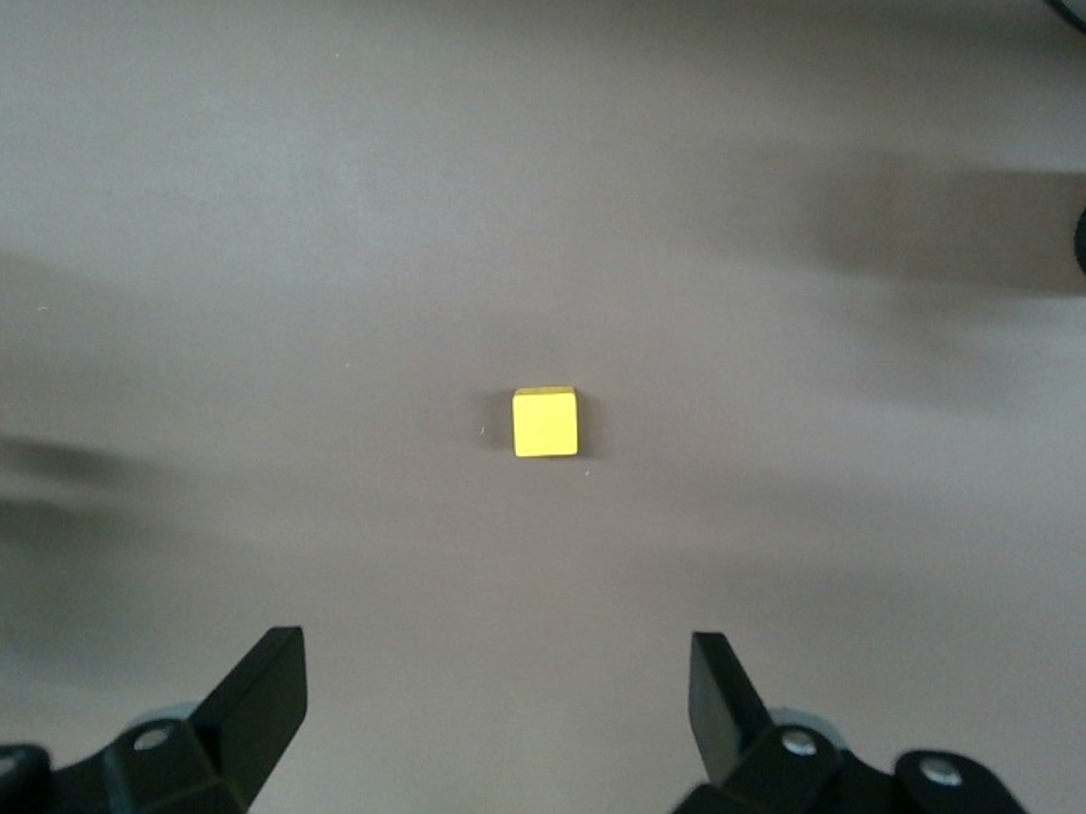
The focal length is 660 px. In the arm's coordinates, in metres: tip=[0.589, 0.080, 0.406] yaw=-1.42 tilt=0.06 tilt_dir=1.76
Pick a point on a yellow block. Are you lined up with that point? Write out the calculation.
Yellow block: at (545, 411)
Going straight down, the gripper lands at: (556, 430)
Offset right in the picture ≈ -0.009 m
Offset up in the picture ≈ 0.015 m
Picture right, in the arm's axes = (cos(yaw), sin(yaw)) = (cos(-1.42), sin(-1.42)) = (0.150, -0.989)
Picture up, in the arm's axes = (-sin(yaw), cos(yaw)) = (0.989, 0.150)
Move = offset right × picture right + offset up × picture up = -0.009 × (0.150, -0.989) + 0.015 × (0.989, 0.150) = (0.013, 0.011) m
Goal = tip + move = (0.589, 0.080) + (0.013, 0.011) = (0.602, 0.091) m
Distance to move = √(0.013² + 0.011²) = 0.017 m
Lined up (within 0.02 m)? 0.017 < 0.02, so yes
